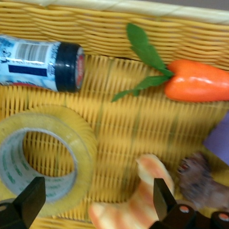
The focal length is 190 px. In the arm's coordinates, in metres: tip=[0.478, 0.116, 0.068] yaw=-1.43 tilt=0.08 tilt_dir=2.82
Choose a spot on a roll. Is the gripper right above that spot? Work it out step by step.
Roll: pixel (38, 160)
Going straight down, the gripper lands at: (105, 153)
Error right in the picture ≈ -0.087 m
Error up in the picture ≈ -0.010 m
Picture right, in the arm's axes = (cos(yaw), sin(yaw)) = (cos(-1.43), sin(-1.43)) = (0.140, -0.990)
Picture up, in the arm's axes = (-sin(yaw), cos(yaw)) = (0.990, 0.140)
Move = error right × picture right + error up × picture up = -0.087 × (0.140, -0.990) + (-0.010) × (0.990, 0.140) = (-0.022, 0.085) m
New position = tip + move = (0.478, 0.116) + (-0.022, 0.085) = (0.456, 0.201) m
Length of the move = √((-0.022)² + 0.085²) = 0.088 m
Lined up (within 0.02 m)? 0.088 ≥ 0.02, so no
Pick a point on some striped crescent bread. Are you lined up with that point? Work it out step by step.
Striped crescent bread: pixel (139, 200)
Going straight down, the gripper lands at: (105, 153)
Error right in the picture ≈ 0.039 m
Error up in the picture ≈ -0.048 m
Picture right, in the arm's axes = (cos(yaw), sin(yaw)) = (cos(-1.43), sin(-1.43)) = (0.140, -0.990)
Picture up, in the arm's axes = (-sin(yaw), cos(yaw)) = (0.990, 0.140)
Move = error right × picture right + error up × picture up = 0.039 × (0.140, -0.990) + (-0.048) × (0.990, 0.140) = (-0.042, -0.045) m
New position = tip + move = (0.478, 0.116) + (-0.042, -0.045) = (0.436, 0.071) m
Length of the move = √((-0.042)² + (-0.045)²) = 0.062 m
Lined up (within 0.02 m)? 0.062 ≥ 0.02, so no
